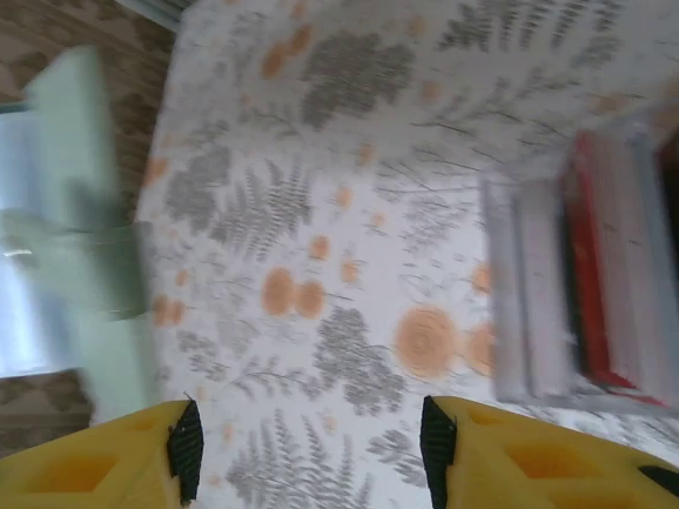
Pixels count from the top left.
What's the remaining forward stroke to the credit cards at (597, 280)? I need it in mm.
66 millimetres
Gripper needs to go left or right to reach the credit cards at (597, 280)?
right
